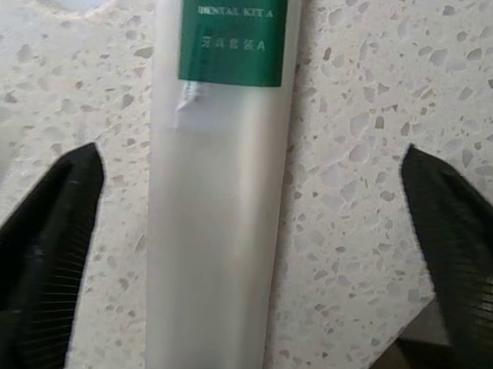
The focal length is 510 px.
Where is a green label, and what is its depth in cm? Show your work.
Position in the image: (234, 14)
Opposite edges: (182, 21), (285, 27)
Span in the image = sqrt((285 - 182)^2 + (27 - 21)^2) = 103 px
Real span ≈ 2.6 cm
Depth = focal length * real span / span in the image = 510 * 2.6 / 103 = 12.9 cm
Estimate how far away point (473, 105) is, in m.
0.136
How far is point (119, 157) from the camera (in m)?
0.147
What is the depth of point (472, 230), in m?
0.090
